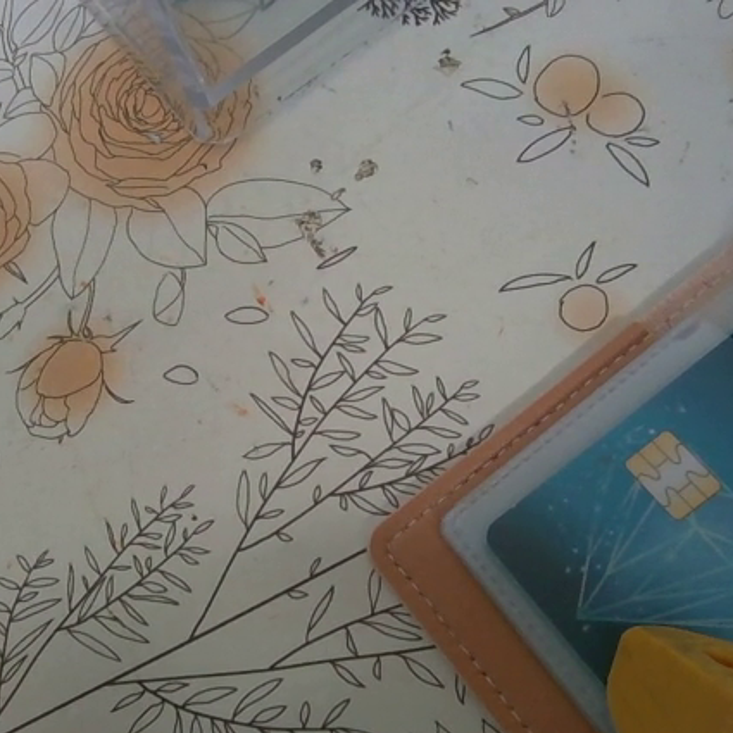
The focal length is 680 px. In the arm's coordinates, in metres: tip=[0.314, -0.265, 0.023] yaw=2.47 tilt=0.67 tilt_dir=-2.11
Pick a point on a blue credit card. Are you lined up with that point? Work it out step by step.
Blue credit card: at (689, 519)
Where the gripper would land if it went straight down: (292, 652)
Offset right in the image ≈ 0.060 m
Offset up in the image ≈ 0.019 m
Image right, in the arm's axes = (cos(yaw), sin(yaw)) = (cos(2.47), sin(2.47)) = (-0.783, 0.622)
Image up, in the arm's axes = (-sin(yaw), cos(yaw)) = (-0.622, -0.783)
Move = offset right * image right + offset up * image up = 0.060 * (-0.783, 0.622) + 0.019 * (-0.622, -0.783) = (-0.059, 0.022) m
Target = tip + move = (0.314, -0.265) + (-0.059, 0.022) = (0.255, -0.243) m
Length of the move = sqrt((-0.059)^2 + 0.022^2) = 0.063 m
Lined up (within 0.02 m)? 0.063 >= 0.02, so no
